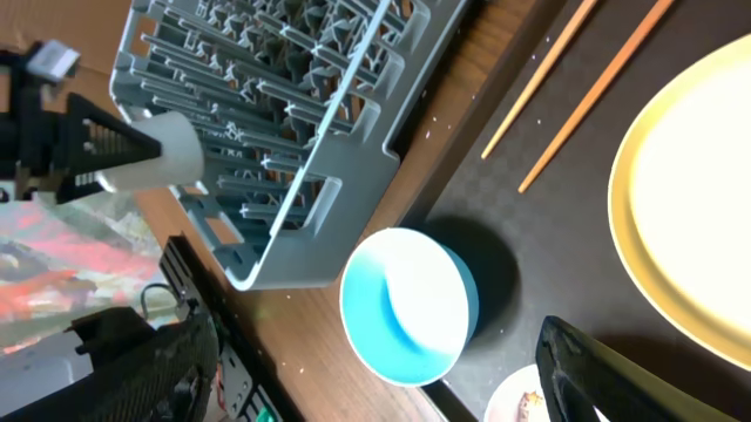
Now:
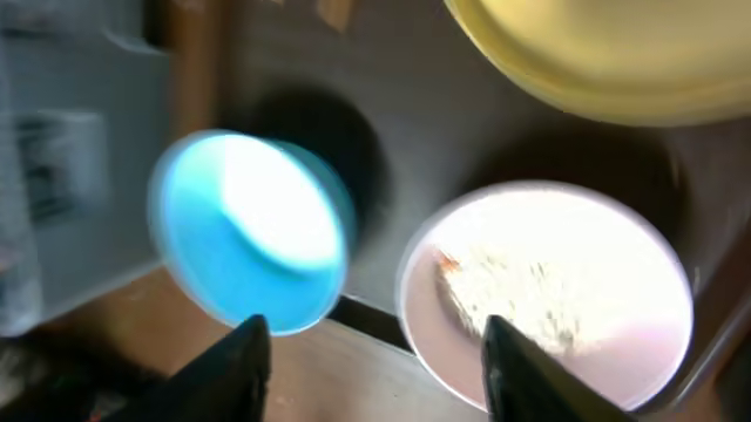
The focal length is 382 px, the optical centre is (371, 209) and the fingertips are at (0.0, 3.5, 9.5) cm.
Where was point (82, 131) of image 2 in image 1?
[330, 189]
